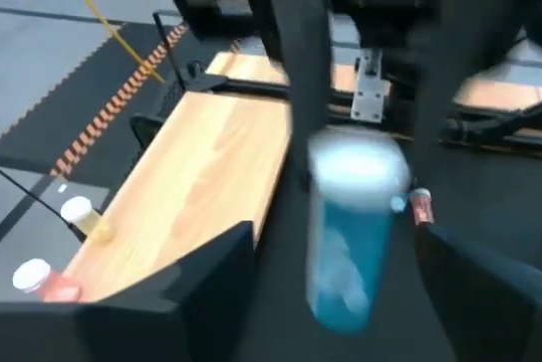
Break down the path from the hand to the white cap at (x=31, y=276) into its three gripper-frame parts. I need it in centimeters. Leave out the unit. Count left and up and forward as positive.
+25.5, -12.0, +14.4

